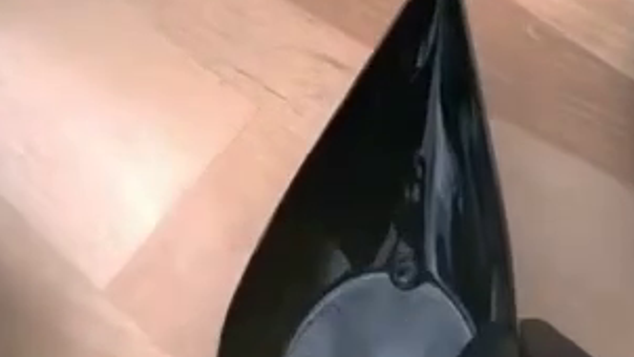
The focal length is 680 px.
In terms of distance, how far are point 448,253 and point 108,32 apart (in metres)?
0.090

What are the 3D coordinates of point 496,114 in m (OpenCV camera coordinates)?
(0.034, -0.012, 0.126)

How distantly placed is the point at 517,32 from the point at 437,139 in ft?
0.101

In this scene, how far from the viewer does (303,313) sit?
122mm

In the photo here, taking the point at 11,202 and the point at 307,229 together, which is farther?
the point at 11,202

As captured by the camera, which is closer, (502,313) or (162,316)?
(502,313)

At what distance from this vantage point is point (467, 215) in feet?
0.373

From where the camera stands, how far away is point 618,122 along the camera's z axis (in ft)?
0.389

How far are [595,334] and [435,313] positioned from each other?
0.028 metres

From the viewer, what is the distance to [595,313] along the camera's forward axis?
0.110 metres

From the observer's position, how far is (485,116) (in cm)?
11.8

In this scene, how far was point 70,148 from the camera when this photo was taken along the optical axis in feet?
0.500

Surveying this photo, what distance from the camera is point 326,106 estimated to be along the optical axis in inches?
5.42

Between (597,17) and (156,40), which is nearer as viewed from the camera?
(597,17)

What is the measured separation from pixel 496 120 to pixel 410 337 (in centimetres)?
4.4

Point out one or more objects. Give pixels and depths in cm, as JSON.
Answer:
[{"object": "teardrop plate", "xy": [362, 271], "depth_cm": 12.0}]

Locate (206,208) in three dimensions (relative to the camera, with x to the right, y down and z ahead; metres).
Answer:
(-0.021, 0.006, 0.139)

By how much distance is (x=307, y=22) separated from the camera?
144 millimetres
